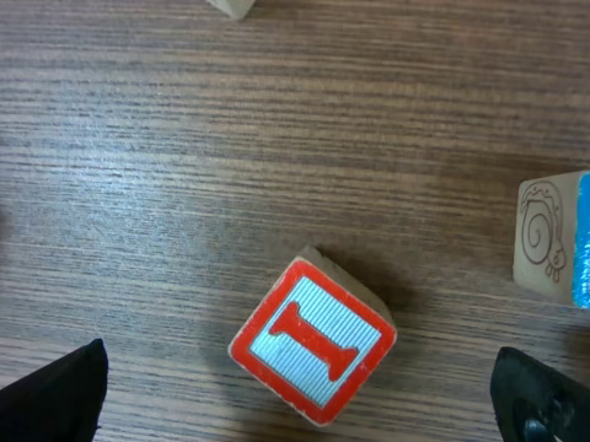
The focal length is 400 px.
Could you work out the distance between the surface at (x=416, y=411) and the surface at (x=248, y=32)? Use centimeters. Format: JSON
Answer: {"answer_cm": 12.8}
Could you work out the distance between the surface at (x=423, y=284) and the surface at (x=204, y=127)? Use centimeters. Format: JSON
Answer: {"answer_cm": 8.3}
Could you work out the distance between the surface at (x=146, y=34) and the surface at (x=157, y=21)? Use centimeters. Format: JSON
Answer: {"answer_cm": 0.6}
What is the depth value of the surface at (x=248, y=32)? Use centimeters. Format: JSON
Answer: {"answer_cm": 12.4}
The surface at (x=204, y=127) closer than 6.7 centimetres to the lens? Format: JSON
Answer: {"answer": false}
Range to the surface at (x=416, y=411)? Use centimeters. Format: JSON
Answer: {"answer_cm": 12.0}
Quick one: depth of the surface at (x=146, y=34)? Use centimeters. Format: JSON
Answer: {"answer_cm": 12.8}
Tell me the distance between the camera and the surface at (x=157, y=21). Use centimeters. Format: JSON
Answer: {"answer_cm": 12.8}
